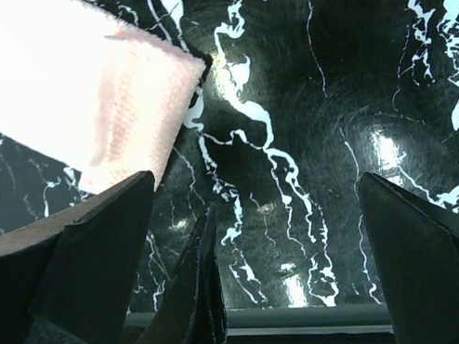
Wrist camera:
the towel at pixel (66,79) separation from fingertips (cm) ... 19
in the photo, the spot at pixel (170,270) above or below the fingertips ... below
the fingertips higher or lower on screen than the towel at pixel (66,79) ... lower
